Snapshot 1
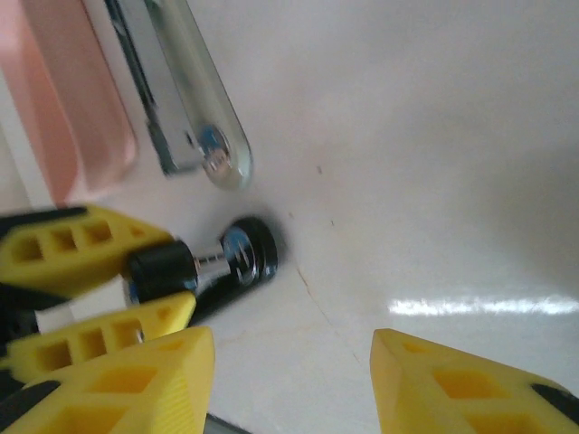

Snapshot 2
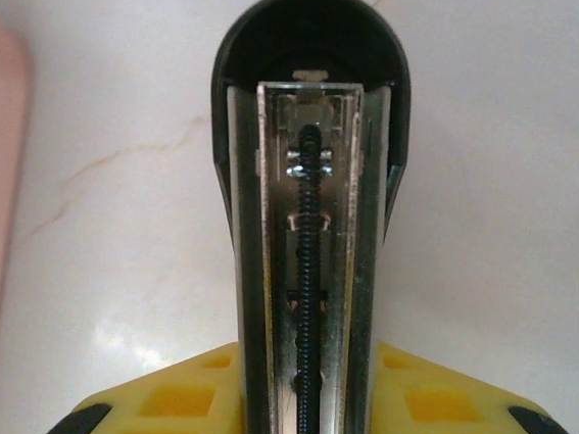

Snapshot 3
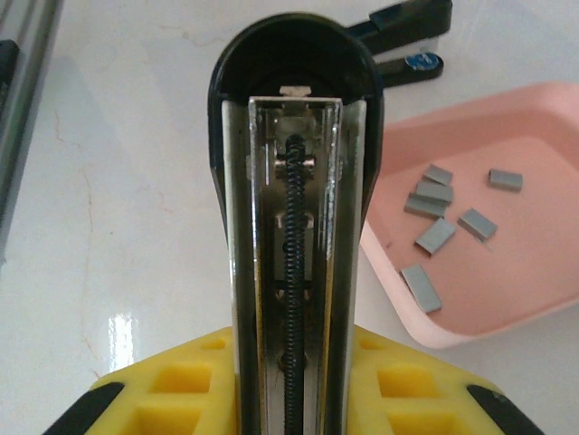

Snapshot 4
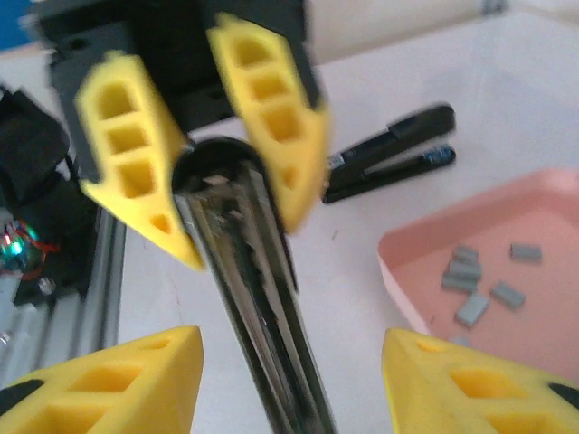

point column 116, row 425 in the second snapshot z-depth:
5.9 cm
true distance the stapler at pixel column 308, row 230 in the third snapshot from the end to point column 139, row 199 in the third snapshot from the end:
7.8 cm
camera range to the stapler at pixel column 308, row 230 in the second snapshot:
5.6 cm
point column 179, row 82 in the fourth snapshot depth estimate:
14.1 cm
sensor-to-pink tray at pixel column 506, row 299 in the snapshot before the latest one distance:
19.5 cm
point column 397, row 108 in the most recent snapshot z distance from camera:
46.7 cm
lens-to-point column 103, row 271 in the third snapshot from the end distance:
12.4 cm
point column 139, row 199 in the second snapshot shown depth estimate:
11.9 cm
